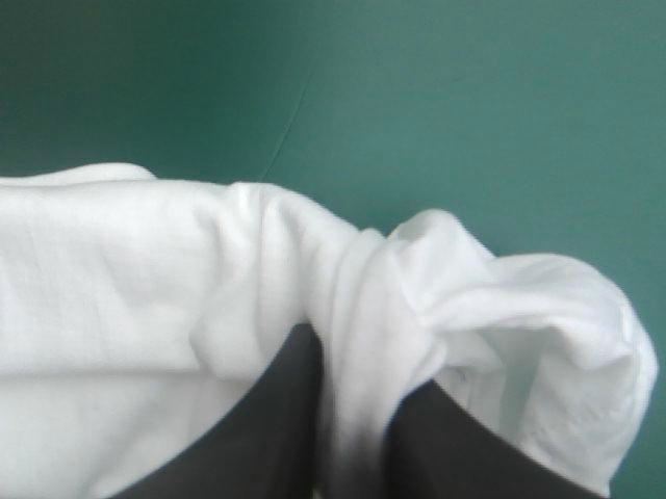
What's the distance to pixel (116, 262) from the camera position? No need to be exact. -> 5 inches
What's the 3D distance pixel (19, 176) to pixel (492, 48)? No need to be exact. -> 7 inches
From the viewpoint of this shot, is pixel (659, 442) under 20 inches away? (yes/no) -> yes
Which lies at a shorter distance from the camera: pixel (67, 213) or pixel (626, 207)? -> pixel (67, 213)
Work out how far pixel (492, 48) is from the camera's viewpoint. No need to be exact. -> 7 inches
